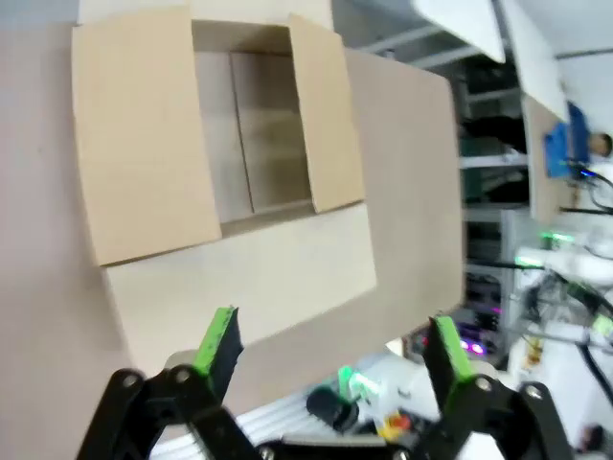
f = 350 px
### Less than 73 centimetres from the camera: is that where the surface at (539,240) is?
no

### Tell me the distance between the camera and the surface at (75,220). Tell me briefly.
The depth is 35.4 centimetres.

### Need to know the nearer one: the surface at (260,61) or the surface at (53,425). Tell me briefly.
Pretty sure it's the surface at (53,425).

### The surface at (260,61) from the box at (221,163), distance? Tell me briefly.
~17.4 centimetres

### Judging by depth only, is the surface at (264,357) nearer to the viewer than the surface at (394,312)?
yes

